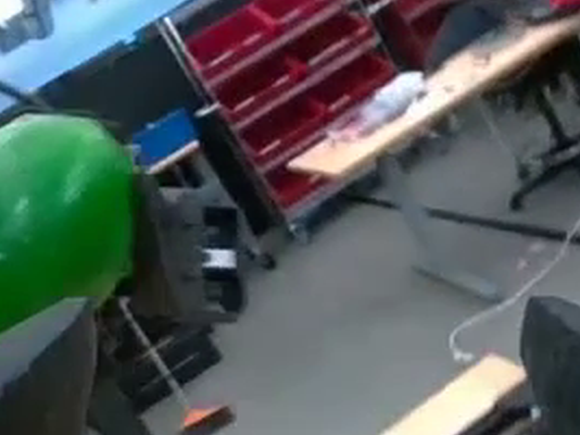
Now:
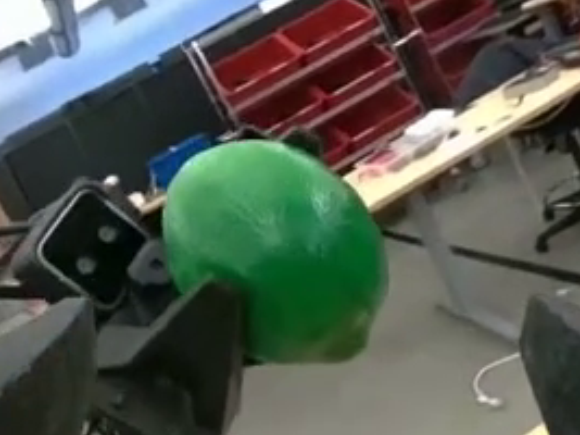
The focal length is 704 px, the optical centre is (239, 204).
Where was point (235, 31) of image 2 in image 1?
[209, 5]
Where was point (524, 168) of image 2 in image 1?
[498, 129]
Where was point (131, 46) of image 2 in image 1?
[107, 25]
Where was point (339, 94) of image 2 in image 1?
[315, 63]
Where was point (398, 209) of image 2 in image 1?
[375, 175]
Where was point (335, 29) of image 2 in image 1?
out of view
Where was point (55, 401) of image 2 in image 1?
on the gripper
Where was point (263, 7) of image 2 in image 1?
out of view
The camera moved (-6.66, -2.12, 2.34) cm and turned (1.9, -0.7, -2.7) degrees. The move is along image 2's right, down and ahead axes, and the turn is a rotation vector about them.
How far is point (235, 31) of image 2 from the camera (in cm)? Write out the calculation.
Match in image 1: (209, 5)
Lens distortion: small
Corrected for the turn = (209, 5) rotated by (-1.9, 0.7, 2.7) degrees = (227, 29)
Parallax in x = 227 - 235 = -8 px, too small to triangulate
Depth ≈ 461.2 cm
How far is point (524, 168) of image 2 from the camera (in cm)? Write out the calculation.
Match in image 1: (498, 129)
Lens distortion: small
Corrected for the turn = (498, 129) rotated by (-1.9, 0.7, 2.7) degrees = (510, 165)
Parallax in x = 510 - 524 = -14 px
Pixels from centre = 510 - 239 = 271 px
Depth = (focal length * move right - pixels from centre * move ahead) / parallax = (704 * (-6.66) - 271 * 2.34) / (-14) = (-4688.64 - 634.14) / (-14) = -5322.78 / (-14) = 380.2 cm
